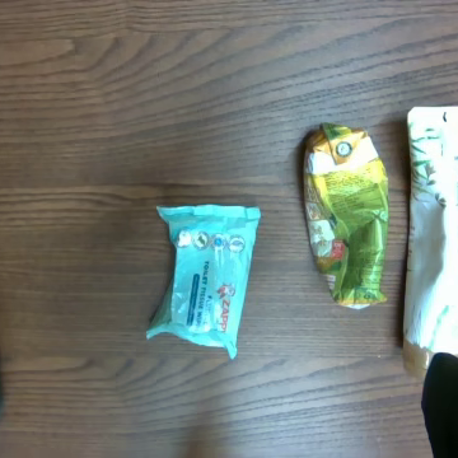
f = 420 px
my fingertips and the green packet located at x=345, y=173, less than 150 mm apart?

no

my fingertips and the teal packet located at x=213, y=229, less than 500 mm apart?

yes

my fingertips and the white tube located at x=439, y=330, less than 140 mm apart?

no

